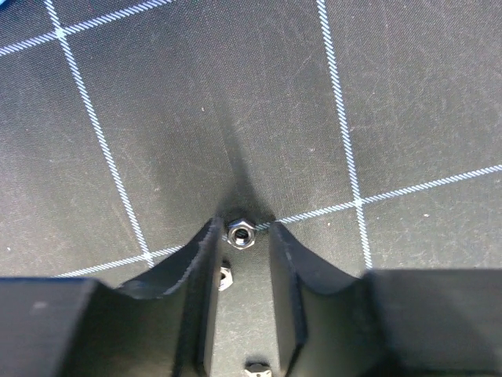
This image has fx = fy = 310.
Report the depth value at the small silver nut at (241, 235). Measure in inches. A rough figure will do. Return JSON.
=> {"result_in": 6}
